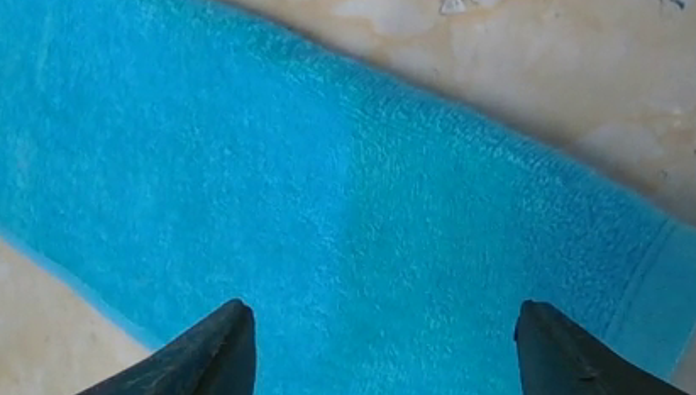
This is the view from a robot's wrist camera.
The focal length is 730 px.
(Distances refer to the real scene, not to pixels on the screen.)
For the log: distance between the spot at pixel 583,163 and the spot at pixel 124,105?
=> approximately 166 mm
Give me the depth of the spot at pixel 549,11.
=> approximately 183 mm
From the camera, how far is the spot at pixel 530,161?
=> approximately 177 mm
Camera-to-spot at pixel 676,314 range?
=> approximately 158 mm
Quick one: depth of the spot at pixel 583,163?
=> approximately 181 mm
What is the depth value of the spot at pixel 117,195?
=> approximately 274 mm
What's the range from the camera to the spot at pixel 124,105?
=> approximately 269 mm
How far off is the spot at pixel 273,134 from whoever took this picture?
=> approximately 227 mm
